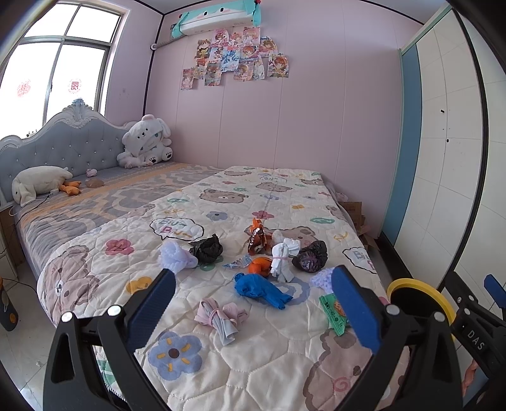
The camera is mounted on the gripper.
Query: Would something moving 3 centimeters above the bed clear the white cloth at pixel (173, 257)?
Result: no
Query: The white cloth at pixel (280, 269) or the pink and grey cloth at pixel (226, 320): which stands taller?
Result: the white cloth
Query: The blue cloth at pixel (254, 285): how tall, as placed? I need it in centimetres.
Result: approx. 2.6 centimeters
